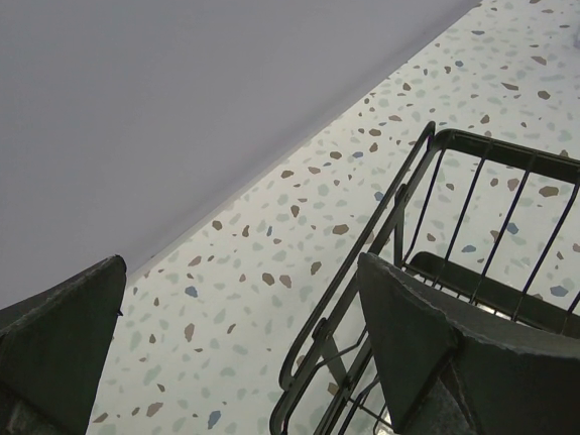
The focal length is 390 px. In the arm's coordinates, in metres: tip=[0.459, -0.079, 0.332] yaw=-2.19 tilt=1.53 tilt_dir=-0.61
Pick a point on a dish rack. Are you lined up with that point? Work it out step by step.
Dish rack: pixel (513, 303)
Going straight down, the gripper lands at: (334, 404)
Offset right in the picture ~ 0.173 m
Offset up in the picture ~ 0.073 m
Picture right, in the arm's axes = (cos(yaw), sin(yaw)) = (cos(-2.19), sin(-2.19)) = (-0.580, -0.814)
Picture up, in the arm's axes = (-sin(yaw), cos(yaw)) = (0.814, -0.580)
Move = offset right * picture right + offset up * picture up = 0.173 * (-0.580, -0.814) + 0.073 * (0.814, -0.580) = (-0.041, -0.183) m
Target = tip + move = (0.459, -0.079) + (-0.041, -0.183) = (0.418, -0.262) m
Length of the move = sqrt((-0.041)**2 + (-0.183)**2) = 0.188 m
Lined up (within 0.02 m)? 0.188 >= 0.02, so no
